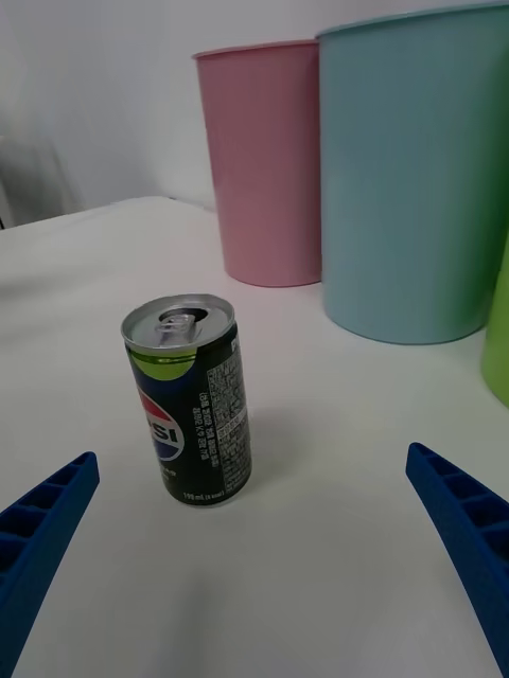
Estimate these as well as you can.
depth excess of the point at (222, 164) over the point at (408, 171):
14.0 cm.
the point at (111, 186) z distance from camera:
109.1 cm.
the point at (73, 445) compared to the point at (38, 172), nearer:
The point at (73, 445).
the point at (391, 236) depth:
30.2 cm.
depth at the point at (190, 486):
21.6 cm.
